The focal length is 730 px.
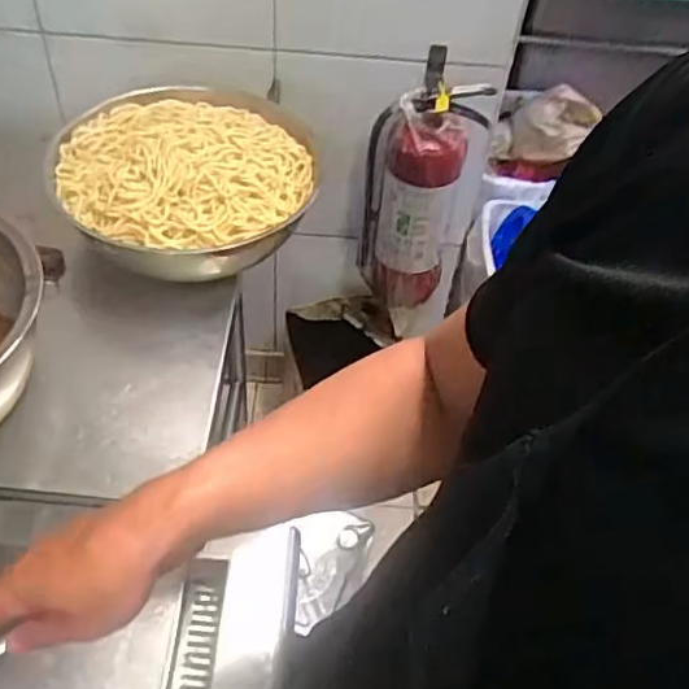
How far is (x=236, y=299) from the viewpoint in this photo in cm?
99.1

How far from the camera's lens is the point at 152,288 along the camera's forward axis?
98.2cm

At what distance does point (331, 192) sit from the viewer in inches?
54.45

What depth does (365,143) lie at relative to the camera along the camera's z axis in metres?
1.315

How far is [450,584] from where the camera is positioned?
10.87 inches

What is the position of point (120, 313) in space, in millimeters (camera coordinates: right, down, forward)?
(-298, -41, 964)

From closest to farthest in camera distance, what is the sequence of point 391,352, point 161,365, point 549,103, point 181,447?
1. point 391,352
2. point 181,447
3. point 161,365
4. point 549,103

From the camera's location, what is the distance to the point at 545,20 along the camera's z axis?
1.582 metres

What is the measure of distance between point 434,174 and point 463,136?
0.076 meters

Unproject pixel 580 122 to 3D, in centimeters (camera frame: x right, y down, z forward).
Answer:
(53.2, -50.0, 169.1)

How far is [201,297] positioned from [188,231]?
4.32 inches

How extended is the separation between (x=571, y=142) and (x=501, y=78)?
497mm

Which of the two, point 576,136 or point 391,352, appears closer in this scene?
point 391,352

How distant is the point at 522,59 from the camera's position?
1.687 m

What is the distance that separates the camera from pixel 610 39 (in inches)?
70.17

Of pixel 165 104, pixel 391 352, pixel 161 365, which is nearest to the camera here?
pixel 391 352

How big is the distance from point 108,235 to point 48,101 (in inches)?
22.23

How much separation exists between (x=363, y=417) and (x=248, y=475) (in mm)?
84

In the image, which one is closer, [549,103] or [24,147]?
[24,147]

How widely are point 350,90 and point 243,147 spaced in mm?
370

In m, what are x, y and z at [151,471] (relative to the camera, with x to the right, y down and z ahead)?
(-0.216, 0.142, 0.809)

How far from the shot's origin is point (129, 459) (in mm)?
807

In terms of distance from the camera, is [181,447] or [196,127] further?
[196,127]
